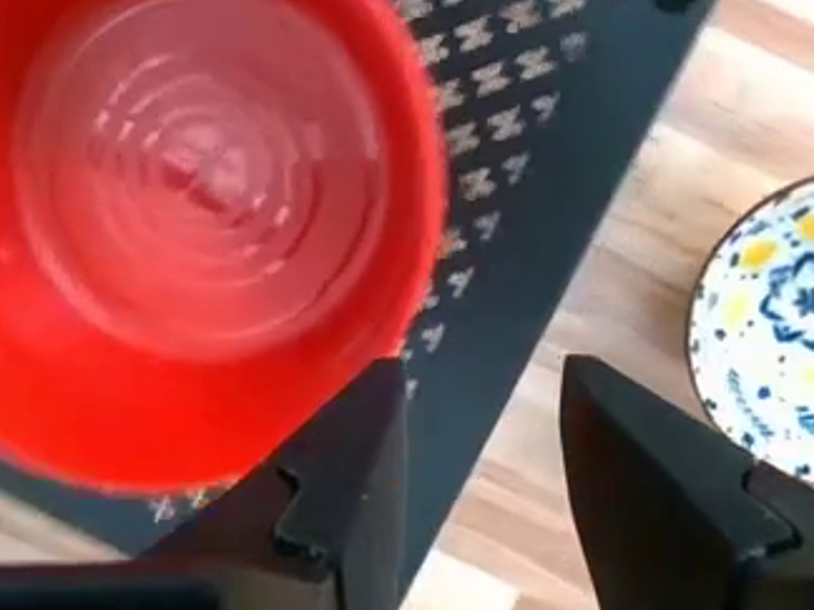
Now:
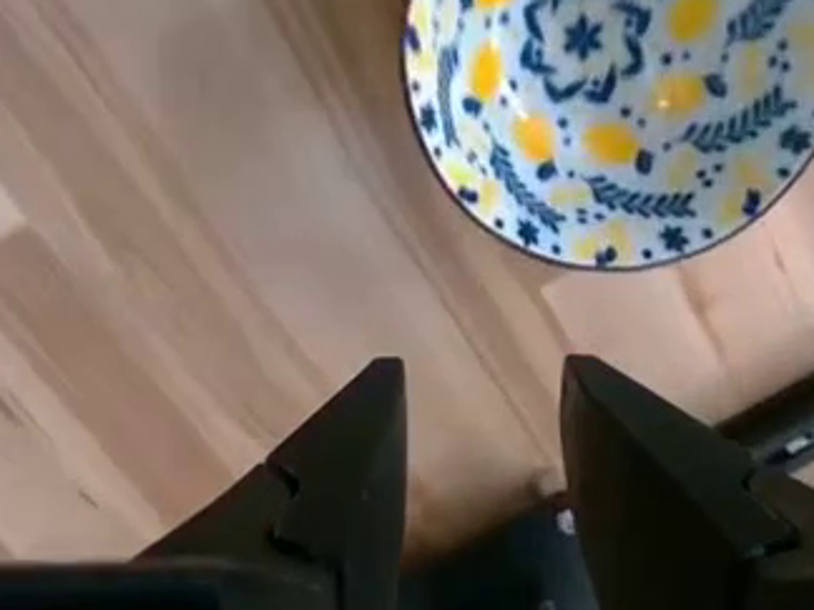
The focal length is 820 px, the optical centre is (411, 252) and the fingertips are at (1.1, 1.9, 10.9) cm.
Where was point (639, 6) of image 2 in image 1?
out of view
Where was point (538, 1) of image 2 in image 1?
[782, 268]
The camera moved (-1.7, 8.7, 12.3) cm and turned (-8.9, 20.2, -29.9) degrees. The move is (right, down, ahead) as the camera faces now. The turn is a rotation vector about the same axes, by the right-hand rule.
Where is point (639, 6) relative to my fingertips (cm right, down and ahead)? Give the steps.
In image 1: out of view, so can't triangulate
Depth ≈ 25.0 cm
Right of the camera = (x − centre x) × depth / focal length = (639 − 411) × 25.0 / 820 = 7.0 cm
Down from the camera = (y − centre y) × depth / focal length = (6 − 252) × 25.0 / 820 = -7.5 cm
Offset = (right, down, depth) − fingertips = (7.0, -7.5, 25.0) − (1.1, 1.9, 10.9) = (5.9, -9.4, 14.1) cm
If I closed now, would that point be between the fingertips? no
